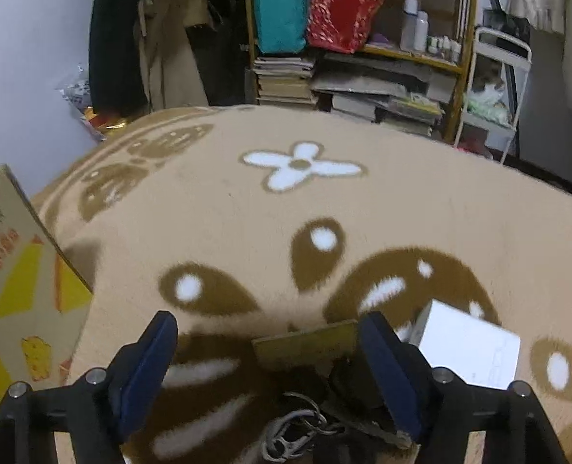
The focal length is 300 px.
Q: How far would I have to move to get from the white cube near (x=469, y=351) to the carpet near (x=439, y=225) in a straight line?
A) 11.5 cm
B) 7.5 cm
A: A
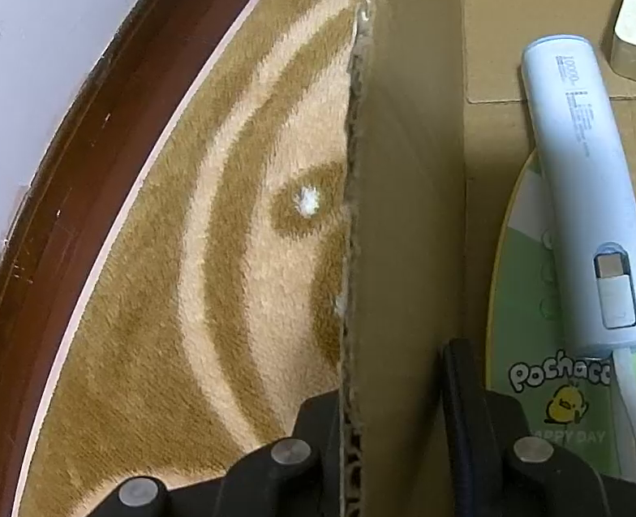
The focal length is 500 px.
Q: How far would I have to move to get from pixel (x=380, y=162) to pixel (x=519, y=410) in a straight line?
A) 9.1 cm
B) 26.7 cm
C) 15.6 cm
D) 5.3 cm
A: D
